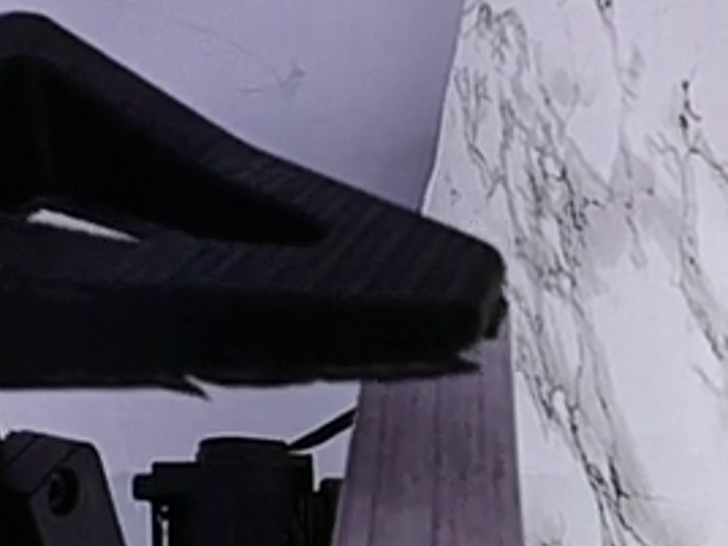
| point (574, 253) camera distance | 0.324 m. |
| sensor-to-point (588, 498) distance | 0.302 m. |
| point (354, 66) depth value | 0.542 m. |
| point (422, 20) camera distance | 0.526 m. |
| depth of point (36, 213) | 0.111 m. |
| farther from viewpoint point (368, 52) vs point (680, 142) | Point (368, 52). |
